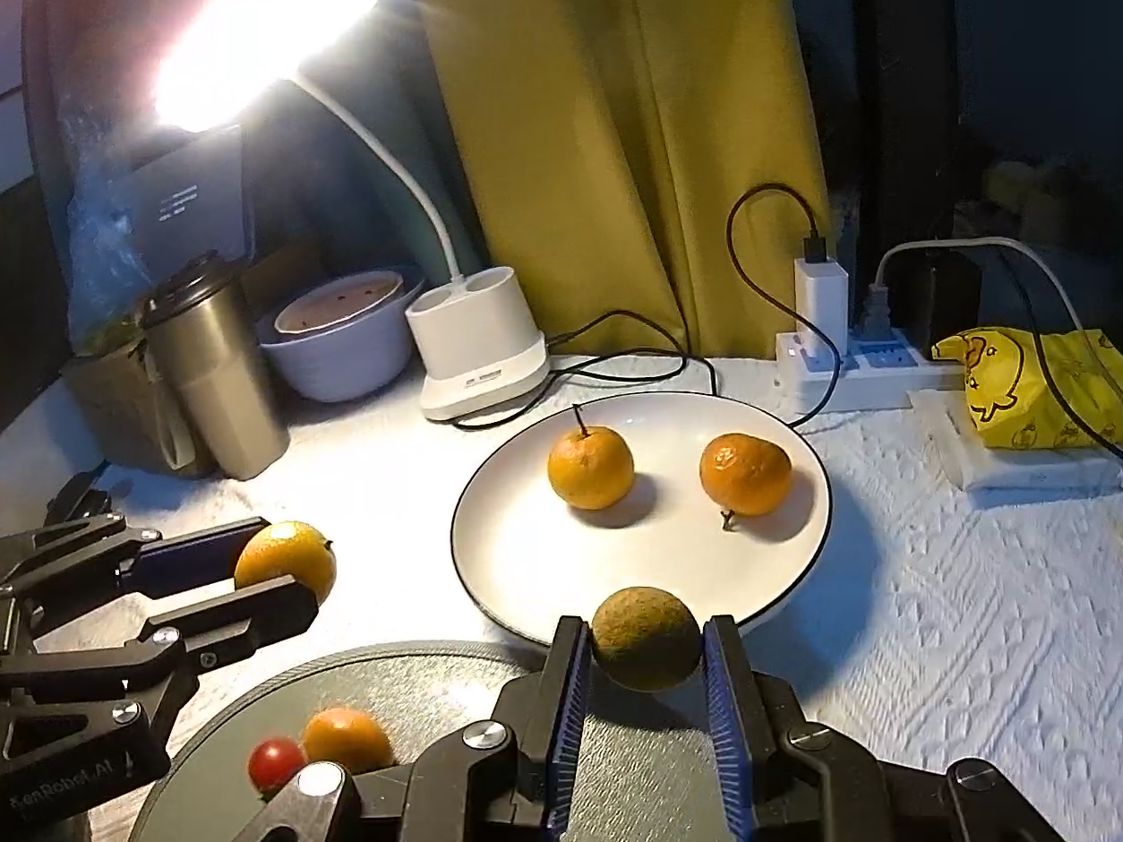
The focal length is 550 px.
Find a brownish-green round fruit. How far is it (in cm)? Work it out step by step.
Pixel: (644, 630)
Edges: (593, 639), (701, 639)
Size in pixels = 701 - 593 = 108 px
Physical size ≈ 2.3 cm
Depth = focal length · physical size / size in pixels = 550 · 2.3 / 108 = 11.7 cm
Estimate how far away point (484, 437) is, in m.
0.359
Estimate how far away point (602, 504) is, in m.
0.269
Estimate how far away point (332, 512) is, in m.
0.311
